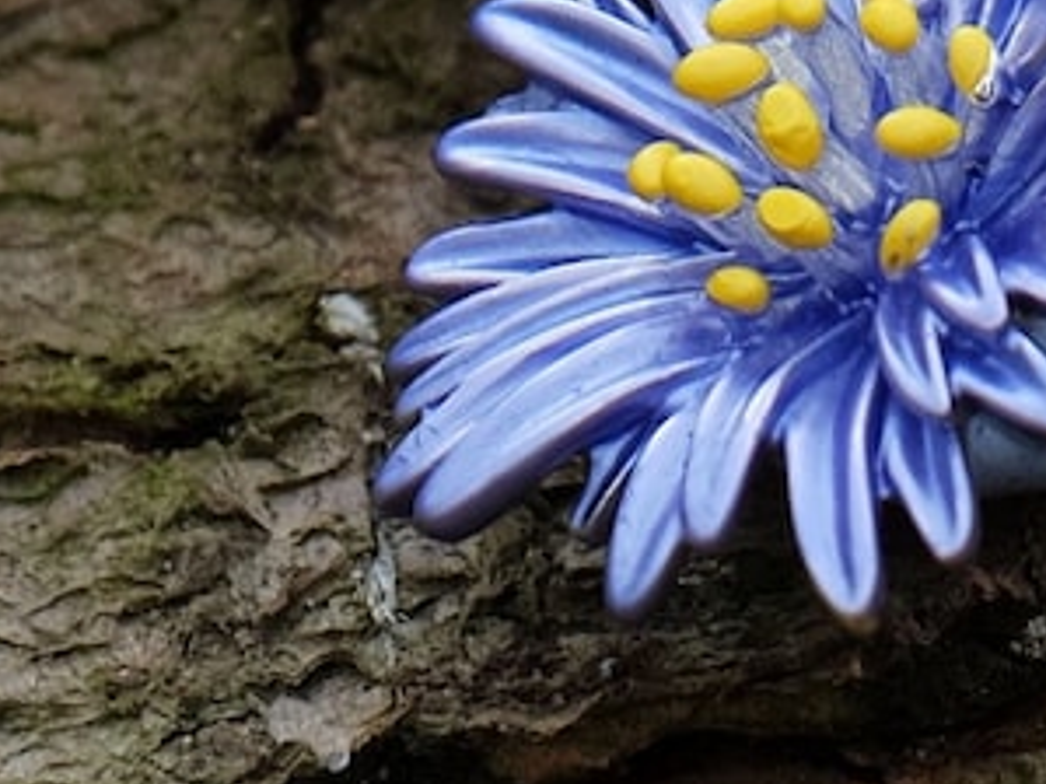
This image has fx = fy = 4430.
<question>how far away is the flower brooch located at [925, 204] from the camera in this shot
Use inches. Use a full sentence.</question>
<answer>From the lens, the flower brooch located at [925, 204] is about 4.9 in away.</answer>
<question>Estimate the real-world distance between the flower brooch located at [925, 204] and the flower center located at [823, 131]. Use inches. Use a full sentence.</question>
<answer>Taking depth into account, the flower brooch located at [925, 204] and the flower center located at [823, 131] are 0.2 in apart.</answer>
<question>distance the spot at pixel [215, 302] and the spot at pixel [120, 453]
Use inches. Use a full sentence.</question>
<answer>The distance separating the spot at pixel [215, 302] and the spot at pixel [120, 453] is roughly 0.2 in.</answer>
